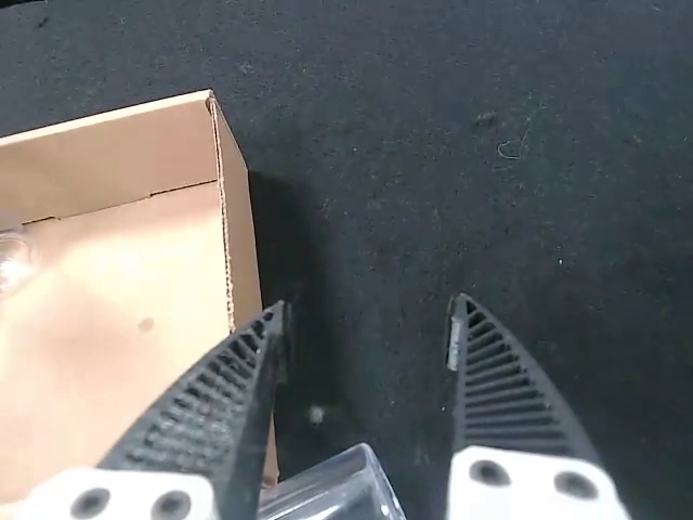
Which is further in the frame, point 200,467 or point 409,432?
point 409,432

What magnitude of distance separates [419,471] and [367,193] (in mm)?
122

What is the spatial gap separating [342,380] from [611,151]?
0.157 m

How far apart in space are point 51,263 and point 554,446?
240mm

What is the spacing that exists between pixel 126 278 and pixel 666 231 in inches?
9.30

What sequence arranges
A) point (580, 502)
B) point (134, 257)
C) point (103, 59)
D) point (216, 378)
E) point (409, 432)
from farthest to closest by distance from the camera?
point (103, 59), point (134, 257), point (409, 432), point (216, 378), point (580, 502)

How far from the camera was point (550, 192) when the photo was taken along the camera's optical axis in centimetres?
21.8

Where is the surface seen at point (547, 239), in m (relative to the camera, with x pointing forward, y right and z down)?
(0.207, 0.087, -0.006)

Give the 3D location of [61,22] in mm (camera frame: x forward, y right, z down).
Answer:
(340, -193, -160)

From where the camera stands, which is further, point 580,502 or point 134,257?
point 134,257

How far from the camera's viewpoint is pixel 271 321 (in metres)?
0.122

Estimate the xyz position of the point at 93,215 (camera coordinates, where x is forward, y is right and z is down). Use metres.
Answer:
(0.253, -0.126, -0.020)

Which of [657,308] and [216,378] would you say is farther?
[657,308]

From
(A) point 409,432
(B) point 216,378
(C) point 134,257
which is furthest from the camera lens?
(C) point 134,257

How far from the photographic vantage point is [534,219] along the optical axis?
21.2cm

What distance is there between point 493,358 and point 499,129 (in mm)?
162

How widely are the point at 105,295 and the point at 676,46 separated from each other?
0.997 ft

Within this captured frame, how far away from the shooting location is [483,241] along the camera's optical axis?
0.211 meters

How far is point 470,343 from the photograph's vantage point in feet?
0.366

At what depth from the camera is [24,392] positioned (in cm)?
21.2

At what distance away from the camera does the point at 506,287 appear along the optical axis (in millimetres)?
200

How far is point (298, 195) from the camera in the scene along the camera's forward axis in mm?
238

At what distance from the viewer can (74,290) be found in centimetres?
23.3
